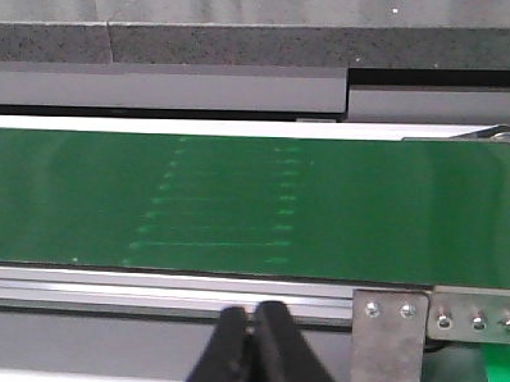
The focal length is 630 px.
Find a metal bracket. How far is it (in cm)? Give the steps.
Position in the image: (387, 317)
Edge pixels: (352, 345), (423, 347)
Apparent size = √((423 - 352)² + (347 - 345)²) = 71 px
True size ≈ 3.2 cm
Distance from the camera = focal length · true size / apparent size = 630 · 3.2 / 71 = 28.4 cm
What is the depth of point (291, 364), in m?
0.089
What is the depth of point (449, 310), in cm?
28.2
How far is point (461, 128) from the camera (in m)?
0.587
